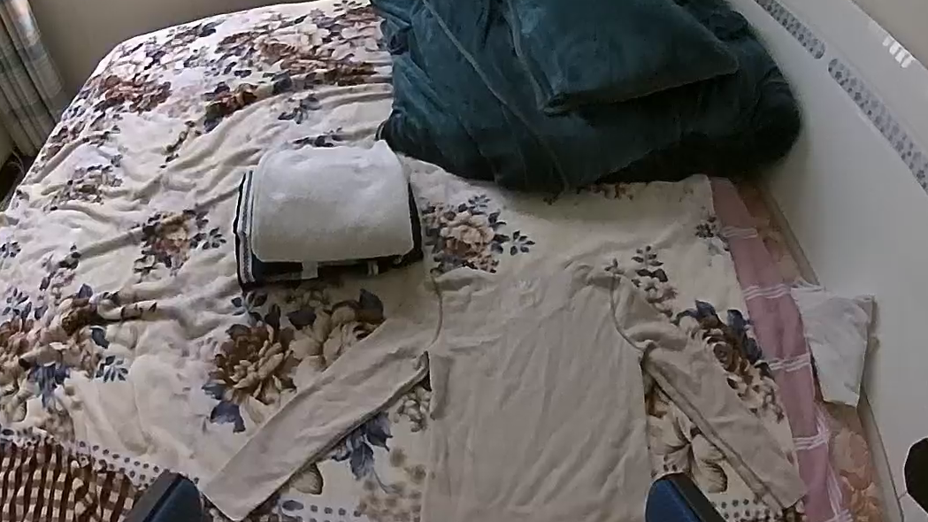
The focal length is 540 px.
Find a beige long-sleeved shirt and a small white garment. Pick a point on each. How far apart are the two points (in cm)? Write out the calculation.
Beige long-sleeved shirt: pixel (541, 476), depth: about 75.6 cm
Small white garment: pixel (325, 204), depth: about 87.5 cm
Gap across the image: about 53.9 cm
Depth gap = 87.5 - 75.6 = 11.9 cm
Straight-line distance = sqrt(gap across the image^2 + depth gap^2) = sqrt(53.9^2 + 11.9^2) = 55.2 cm
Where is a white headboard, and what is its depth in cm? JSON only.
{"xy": [876, 204], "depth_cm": 75.3}
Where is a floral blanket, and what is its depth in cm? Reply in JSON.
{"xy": [109, 356], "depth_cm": 89.2}
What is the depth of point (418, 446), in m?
0.80
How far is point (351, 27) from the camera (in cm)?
150.0
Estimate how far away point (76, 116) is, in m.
1.42
